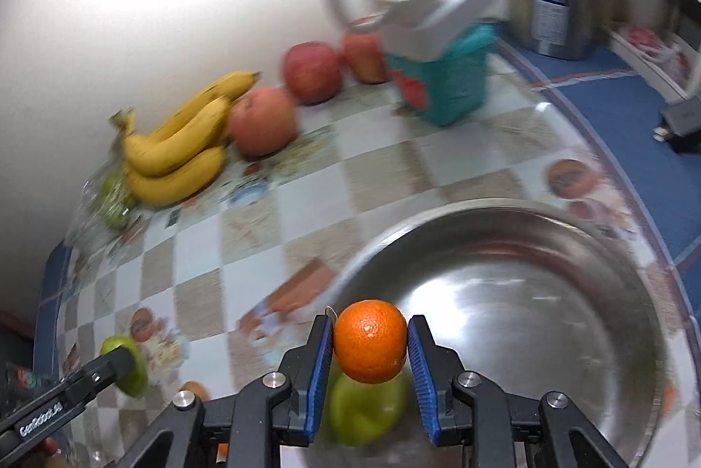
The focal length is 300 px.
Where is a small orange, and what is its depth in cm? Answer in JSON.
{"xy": [369, 333], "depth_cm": 11.0}
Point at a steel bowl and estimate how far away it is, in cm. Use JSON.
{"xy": [540, 304], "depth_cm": 17.2}
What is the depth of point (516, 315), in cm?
17.5
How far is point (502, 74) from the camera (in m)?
0.267
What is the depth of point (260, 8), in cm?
26.1
